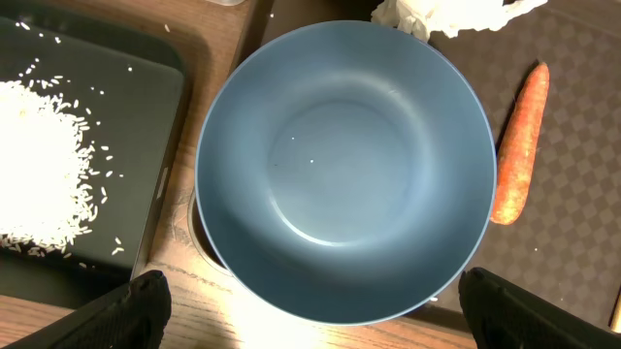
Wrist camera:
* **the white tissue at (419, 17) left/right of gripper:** right
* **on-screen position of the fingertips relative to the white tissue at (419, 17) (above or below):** below
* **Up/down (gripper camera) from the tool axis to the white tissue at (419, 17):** up
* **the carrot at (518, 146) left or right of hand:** right
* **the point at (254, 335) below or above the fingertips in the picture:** below
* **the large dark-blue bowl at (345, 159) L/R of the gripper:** right
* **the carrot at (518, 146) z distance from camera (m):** 0.244
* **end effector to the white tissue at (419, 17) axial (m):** 0.192
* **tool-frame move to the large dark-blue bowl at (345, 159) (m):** right by 0.027, down by 0.028, forward by 0.161
